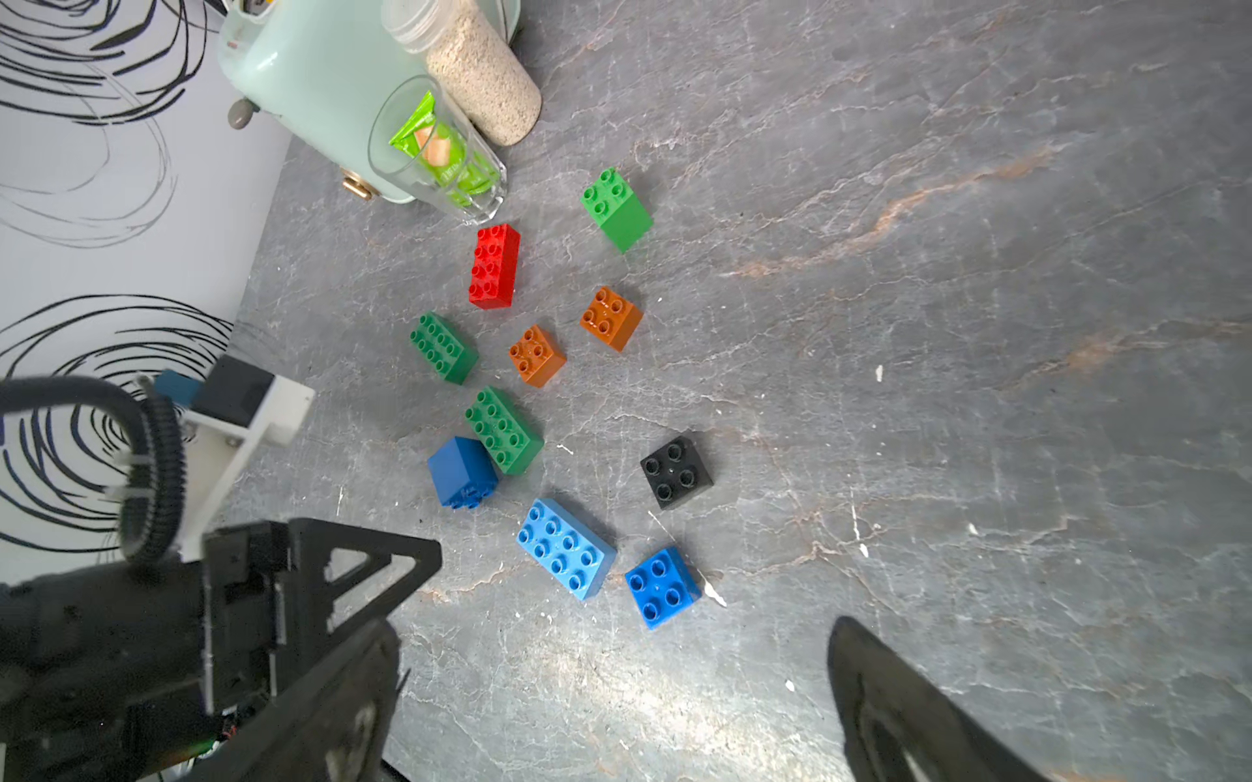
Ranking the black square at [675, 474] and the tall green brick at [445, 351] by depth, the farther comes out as the tall green brick.
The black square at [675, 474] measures 0.03 m across.
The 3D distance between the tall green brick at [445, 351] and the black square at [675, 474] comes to 0.22 m.
